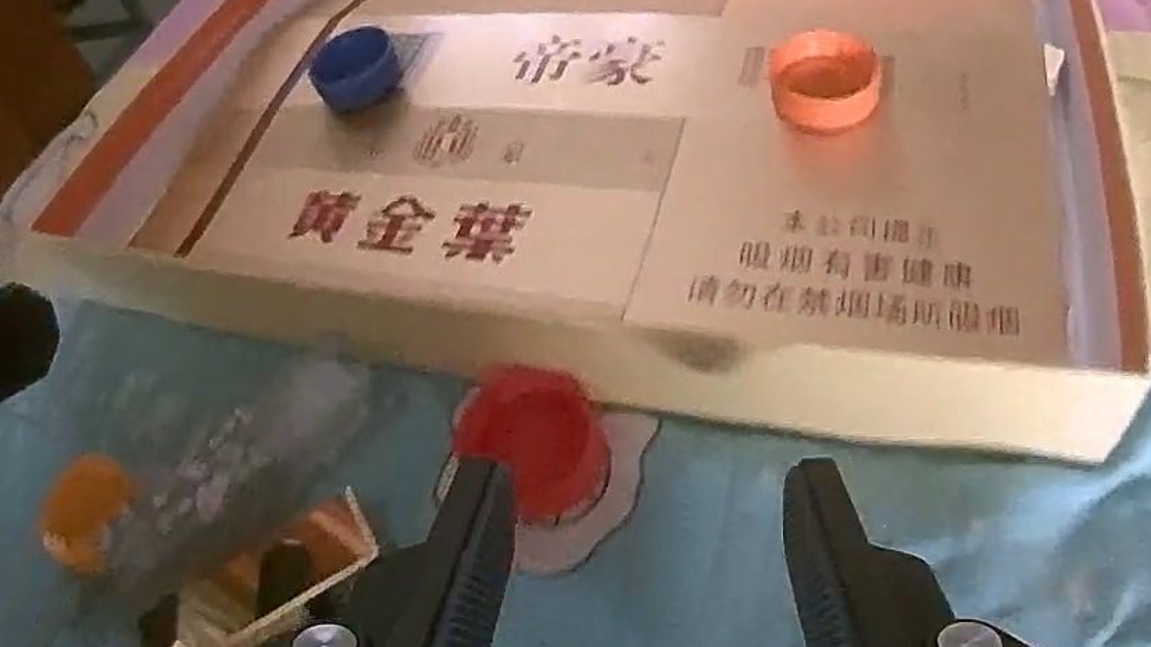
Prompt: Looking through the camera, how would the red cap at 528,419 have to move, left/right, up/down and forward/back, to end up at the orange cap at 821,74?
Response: Right by 2.8 inches, up by 3.3 inches, forward by 2.2 inches

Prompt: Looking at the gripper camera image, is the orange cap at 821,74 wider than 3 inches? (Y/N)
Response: N

